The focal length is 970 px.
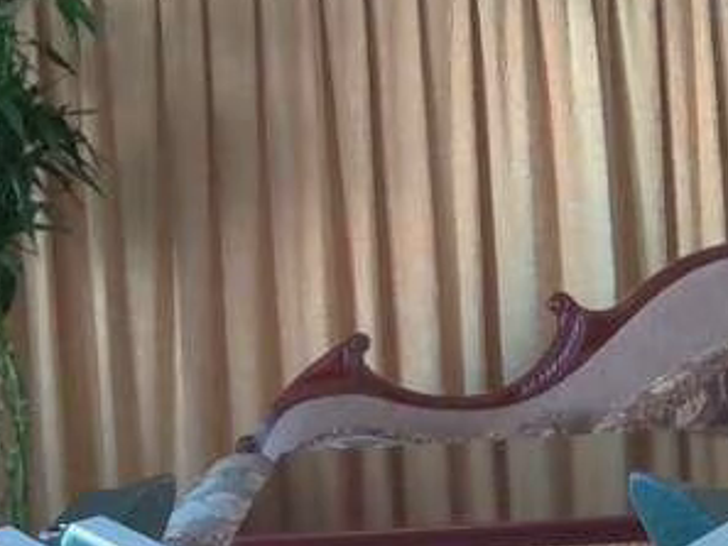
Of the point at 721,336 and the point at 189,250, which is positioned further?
the point at 189,250

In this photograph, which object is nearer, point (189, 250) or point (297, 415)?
point (297, 415)

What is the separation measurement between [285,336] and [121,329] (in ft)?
1.781

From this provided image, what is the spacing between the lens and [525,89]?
3154 mm

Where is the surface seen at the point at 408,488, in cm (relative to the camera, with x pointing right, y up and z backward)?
(5.4, -26.5, -119.2)

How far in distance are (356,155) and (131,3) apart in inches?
35.44

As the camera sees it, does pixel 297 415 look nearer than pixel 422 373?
Yes

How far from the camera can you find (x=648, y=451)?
129.7 cm

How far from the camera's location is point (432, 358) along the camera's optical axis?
10.393 ft

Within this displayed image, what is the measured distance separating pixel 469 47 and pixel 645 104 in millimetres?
607

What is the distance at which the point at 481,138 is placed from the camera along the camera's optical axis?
3.193m

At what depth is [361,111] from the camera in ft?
10.415

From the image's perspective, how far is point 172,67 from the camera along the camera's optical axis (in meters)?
3.182

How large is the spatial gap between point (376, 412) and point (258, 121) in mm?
1133

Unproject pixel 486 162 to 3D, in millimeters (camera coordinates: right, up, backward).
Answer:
(404, 364, -3190)

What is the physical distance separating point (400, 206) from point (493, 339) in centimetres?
53.1

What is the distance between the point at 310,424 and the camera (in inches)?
100.11

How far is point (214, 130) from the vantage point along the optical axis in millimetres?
3184

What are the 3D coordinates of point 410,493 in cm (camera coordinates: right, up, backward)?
(5.6, -26.5, -116.2)

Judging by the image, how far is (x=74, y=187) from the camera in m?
3.171

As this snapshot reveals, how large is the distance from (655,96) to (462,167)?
0.685m
